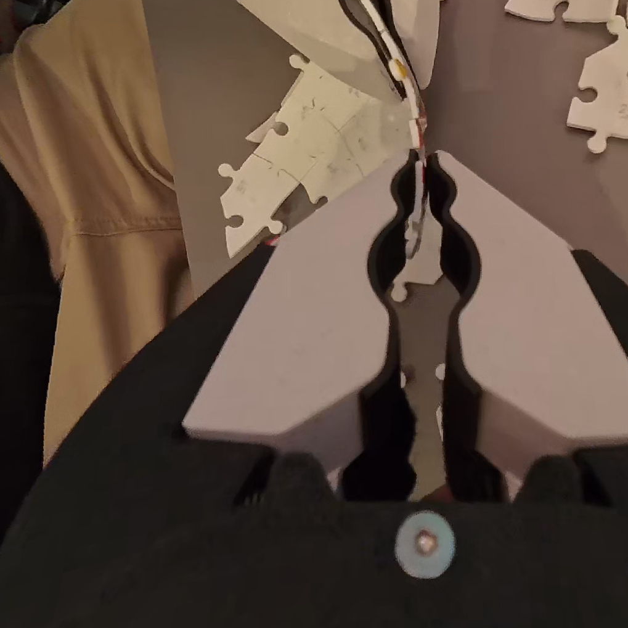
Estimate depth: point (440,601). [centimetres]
5.1

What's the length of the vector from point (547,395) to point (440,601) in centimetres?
2.9

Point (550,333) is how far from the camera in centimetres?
7.4

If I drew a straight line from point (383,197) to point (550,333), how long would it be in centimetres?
4.8

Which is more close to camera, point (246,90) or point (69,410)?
point (246,90)

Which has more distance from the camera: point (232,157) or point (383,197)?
point (232,157)

